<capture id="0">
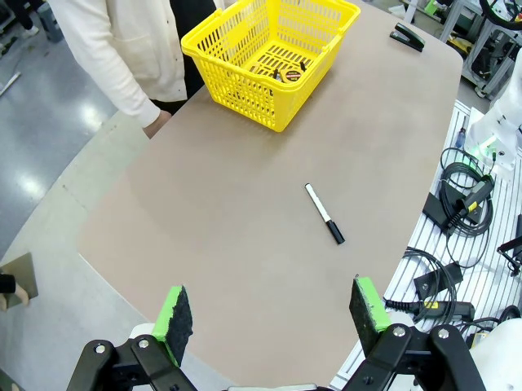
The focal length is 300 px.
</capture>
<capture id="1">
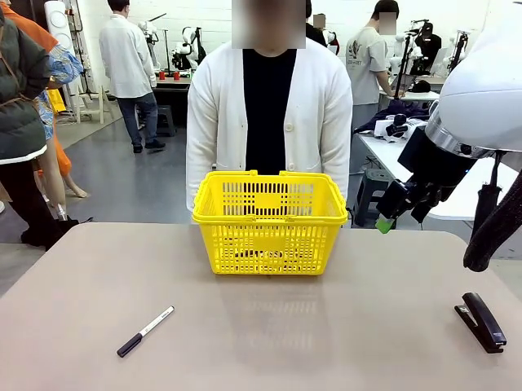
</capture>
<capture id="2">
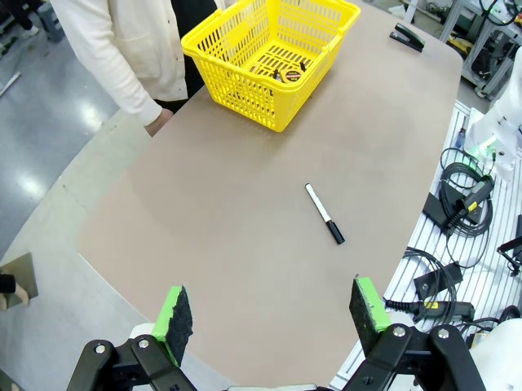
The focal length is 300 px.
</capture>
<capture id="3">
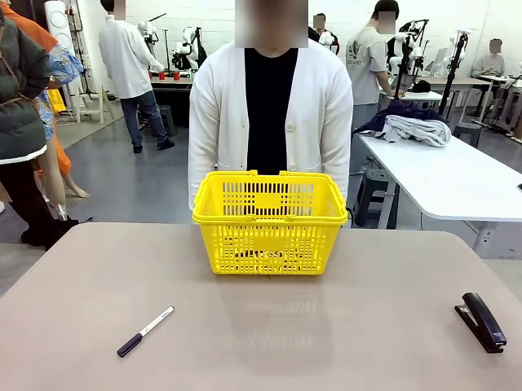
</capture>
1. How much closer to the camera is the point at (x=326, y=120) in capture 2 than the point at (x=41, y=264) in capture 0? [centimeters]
71.6 centimeters.
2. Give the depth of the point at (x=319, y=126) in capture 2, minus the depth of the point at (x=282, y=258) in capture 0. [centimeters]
11.1 centimeters.
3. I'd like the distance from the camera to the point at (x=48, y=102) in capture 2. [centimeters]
190.0 centimeters.
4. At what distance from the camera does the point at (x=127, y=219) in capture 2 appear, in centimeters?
56.9 centimeters.
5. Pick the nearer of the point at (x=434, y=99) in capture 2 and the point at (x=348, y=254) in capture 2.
The point at (x=348, y=254) in capture 2.
